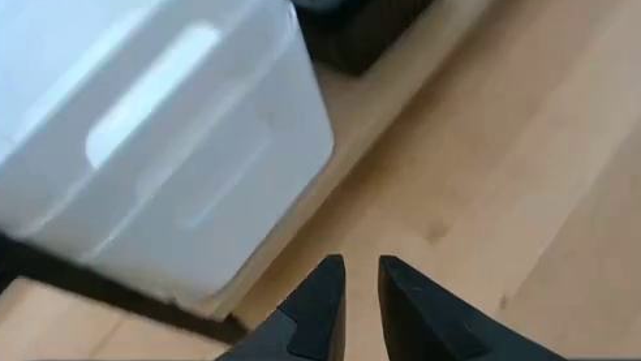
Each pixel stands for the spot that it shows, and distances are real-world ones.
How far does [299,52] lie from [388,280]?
0.376 ft

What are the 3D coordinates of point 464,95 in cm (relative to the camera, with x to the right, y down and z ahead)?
(9.4, -5.5, 28.0)

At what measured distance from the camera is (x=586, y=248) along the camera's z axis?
0.206m

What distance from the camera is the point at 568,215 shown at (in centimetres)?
21.7

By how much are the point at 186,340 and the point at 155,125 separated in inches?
6.68

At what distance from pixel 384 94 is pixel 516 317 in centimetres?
13.7

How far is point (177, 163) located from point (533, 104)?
21.4cm

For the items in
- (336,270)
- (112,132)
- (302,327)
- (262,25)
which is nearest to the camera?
(302,327)

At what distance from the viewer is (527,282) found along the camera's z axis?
20.7 centimetres

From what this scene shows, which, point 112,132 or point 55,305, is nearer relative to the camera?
point 112,132

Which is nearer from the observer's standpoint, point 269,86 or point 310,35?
point 269,86

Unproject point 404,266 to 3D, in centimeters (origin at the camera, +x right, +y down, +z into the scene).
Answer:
(2.0, 2.0, 9.7)

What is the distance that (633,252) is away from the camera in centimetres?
19.8

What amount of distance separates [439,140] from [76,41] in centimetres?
24.1

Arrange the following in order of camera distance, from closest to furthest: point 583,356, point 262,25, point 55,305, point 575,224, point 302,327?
point 302,327
point 262,25
point 583,356
point 575,224
point 55,305

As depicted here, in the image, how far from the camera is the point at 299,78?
0.592 feet

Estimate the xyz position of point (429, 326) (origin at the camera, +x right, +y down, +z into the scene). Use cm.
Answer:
(1.8, 2.4, 6.7)

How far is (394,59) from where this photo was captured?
0.837 ft

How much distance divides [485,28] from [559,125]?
0.098m

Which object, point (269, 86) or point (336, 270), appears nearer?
point (336, 270)

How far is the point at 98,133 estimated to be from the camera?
0.126 m

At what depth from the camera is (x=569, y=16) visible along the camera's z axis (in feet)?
0.928

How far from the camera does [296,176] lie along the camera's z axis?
0.700 feet
